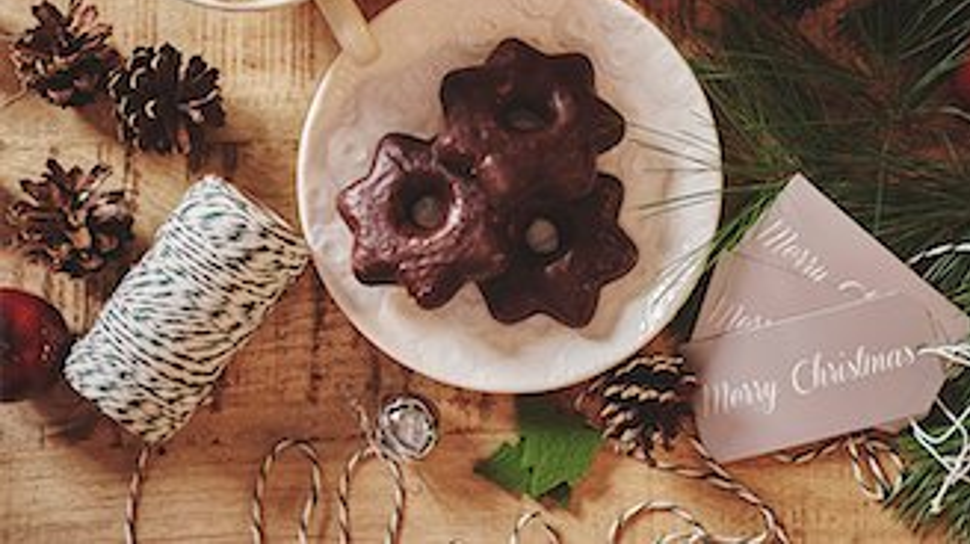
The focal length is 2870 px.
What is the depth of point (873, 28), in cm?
116.0
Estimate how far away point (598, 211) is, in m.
1.132
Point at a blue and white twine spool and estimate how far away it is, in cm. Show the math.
Location: (184, 308)
Endpoints: (107, 415), (261, 205)
Span in pixels = √((261 − 107)² + (415 − 205)²) = 260 px
Actual span ≈ 9.9 cm
Distance = focal length × actual span ÷ span in pixels = 2870 × 9.9 ÷ 260 = 109.3 cm
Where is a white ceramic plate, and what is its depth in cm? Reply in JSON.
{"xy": [640, 161], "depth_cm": 114.7}
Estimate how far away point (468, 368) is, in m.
1.129
